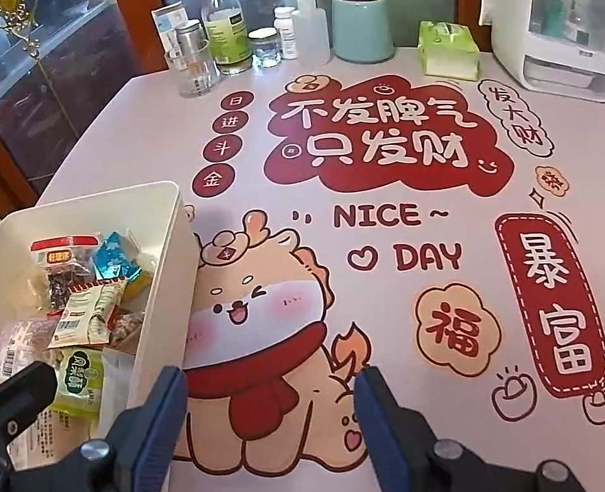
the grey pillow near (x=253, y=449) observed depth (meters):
Can't see any grey pillow.
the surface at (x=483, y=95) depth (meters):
0.549
